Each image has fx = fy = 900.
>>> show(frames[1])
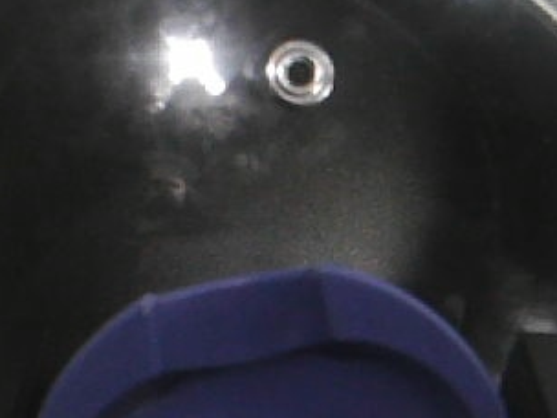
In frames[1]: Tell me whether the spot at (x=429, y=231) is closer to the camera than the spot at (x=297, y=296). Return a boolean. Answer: False
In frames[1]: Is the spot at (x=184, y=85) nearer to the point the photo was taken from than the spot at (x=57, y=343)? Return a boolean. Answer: False
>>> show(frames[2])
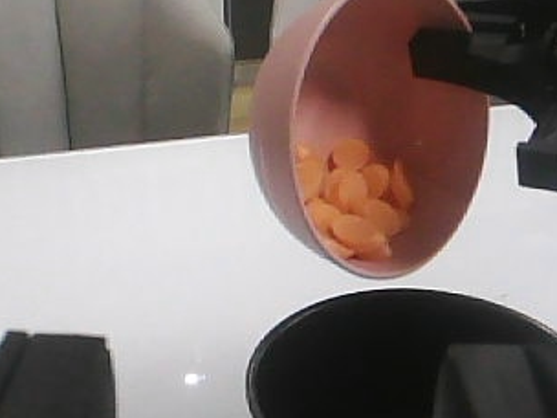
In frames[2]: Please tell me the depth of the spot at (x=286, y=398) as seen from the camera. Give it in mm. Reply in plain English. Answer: The spot at (x=286, y=398) has a depth from the camera of 491 mm.
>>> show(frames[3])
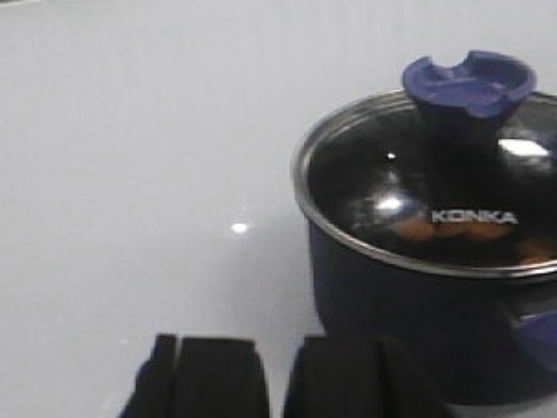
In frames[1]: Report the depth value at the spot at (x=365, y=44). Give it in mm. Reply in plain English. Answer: The distance between the lens and the spot at (x=365, y=44) is 238 mm.
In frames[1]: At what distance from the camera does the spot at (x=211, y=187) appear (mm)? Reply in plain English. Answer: Looking through the camera, the spot at (x=211, y=187) is about 244 mm away.
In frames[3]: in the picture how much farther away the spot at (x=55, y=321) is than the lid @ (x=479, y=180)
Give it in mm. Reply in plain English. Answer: Measured from the camera, the spot at (x=55, y=321) sits behind the lid @ (x=479, y=180) by 96 mm.
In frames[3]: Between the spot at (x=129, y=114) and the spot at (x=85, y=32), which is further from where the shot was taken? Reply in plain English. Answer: As for the spot at (x=85, y=32) and the spot at (x=129, y=114), the farther away is the spot at (x=85, y=32).
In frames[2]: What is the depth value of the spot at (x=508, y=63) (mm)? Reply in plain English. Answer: From the lens, the spot at (x=508, y=63) is about 380 mm away.
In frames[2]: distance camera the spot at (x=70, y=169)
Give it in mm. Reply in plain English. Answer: The spot at (x=70, y=169) lies at roughly 896 mm from the camera.
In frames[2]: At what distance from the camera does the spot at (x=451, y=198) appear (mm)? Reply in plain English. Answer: The distance from the camera to the spot at (x=451, y=198) is 426 mm.
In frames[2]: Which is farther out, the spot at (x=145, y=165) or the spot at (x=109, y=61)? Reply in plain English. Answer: In terms of distance to the camera, between the spot at (x=145, y=165) and the spot at (x=109, y=61) the larger belongs to the spot at (x=109, y=61).
